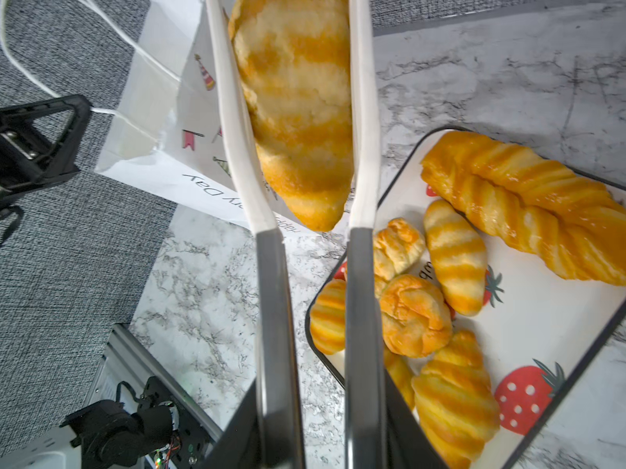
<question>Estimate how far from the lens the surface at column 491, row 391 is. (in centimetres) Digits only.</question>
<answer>27.7</answer>
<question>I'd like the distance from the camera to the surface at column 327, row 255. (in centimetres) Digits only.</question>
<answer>42.2</answer>
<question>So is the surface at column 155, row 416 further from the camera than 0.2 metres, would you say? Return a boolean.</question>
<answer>true</answer>
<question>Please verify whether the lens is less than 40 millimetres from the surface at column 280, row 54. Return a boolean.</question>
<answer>false</answer>
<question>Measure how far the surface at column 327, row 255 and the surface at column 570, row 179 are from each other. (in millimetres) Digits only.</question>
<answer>305</answer>
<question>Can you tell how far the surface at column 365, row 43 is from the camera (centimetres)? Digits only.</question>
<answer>8.2</answer>
